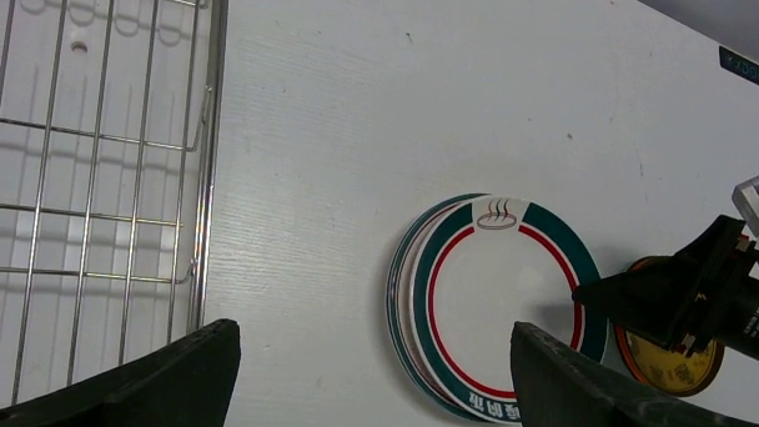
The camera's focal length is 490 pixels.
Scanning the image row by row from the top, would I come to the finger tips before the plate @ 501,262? No
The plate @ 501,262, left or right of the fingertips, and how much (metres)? Right: 0.107 metres
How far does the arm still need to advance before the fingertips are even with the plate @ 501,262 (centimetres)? 21.9 centimetres
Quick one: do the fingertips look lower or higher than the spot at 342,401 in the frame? Higher
